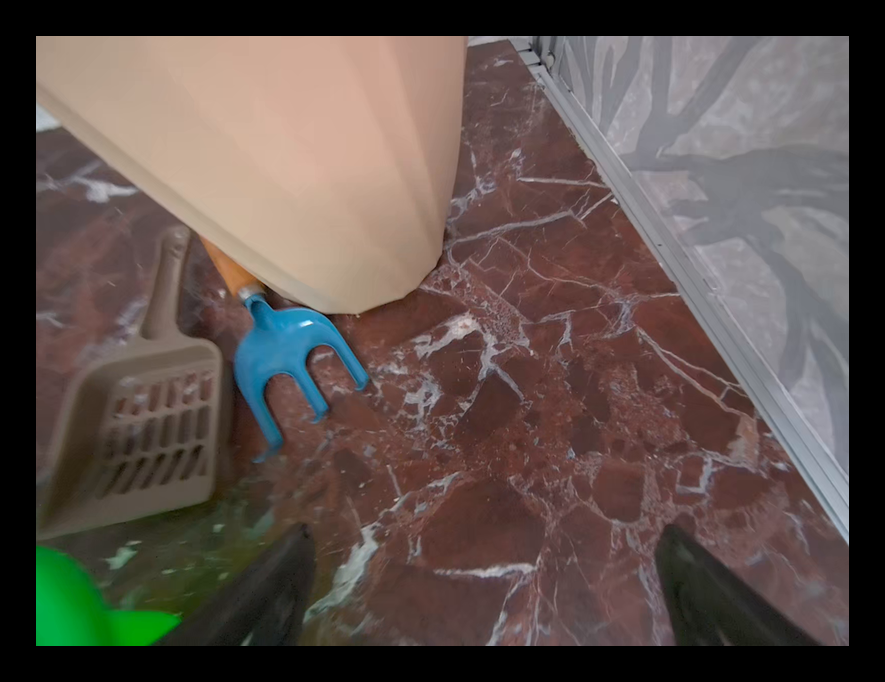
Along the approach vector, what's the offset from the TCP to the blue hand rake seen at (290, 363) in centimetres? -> 14.3 centimeters
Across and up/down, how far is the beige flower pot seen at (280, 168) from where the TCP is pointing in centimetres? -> 7.8 centimeters left, 8.5 centimeters up
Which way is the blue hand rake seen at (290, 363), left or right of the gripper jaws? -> left
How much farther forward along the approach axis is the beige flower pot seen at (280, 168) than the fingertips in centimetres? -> 8.0 centimeters
